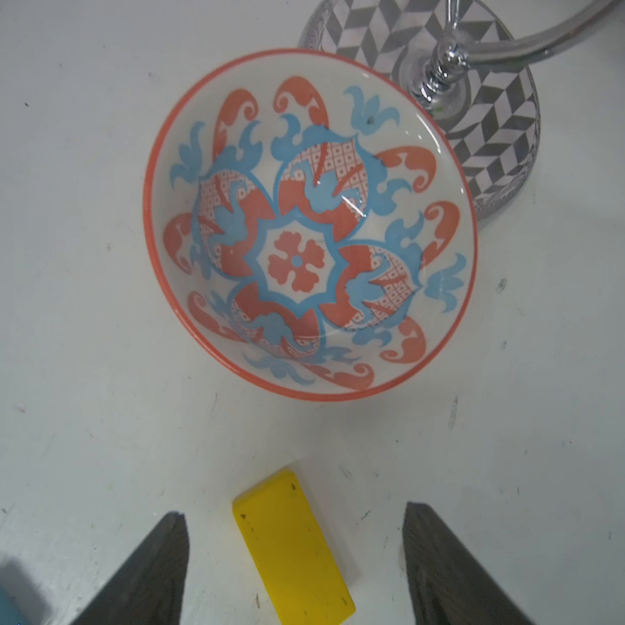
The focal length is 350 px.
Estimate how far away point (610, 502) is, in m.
0.206
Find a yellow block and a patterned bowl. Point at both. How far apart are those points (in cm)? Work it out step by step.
Yellow block: at (280, 530), depth ≈ 14.9 cm
Patterned bowl: at (312, 226), depth ≈ 17.1 cm
Difference across the image ≈ 12.7 cm
Depth difference = 17.1 - 14.9 = 2.2 cm
Total distance = √(difference across the image² + depth difference²) = √(12.7² + 2.2²) = 12.9 cm
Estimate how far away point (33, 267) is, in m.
0.158
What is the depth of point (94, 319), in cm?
16.0
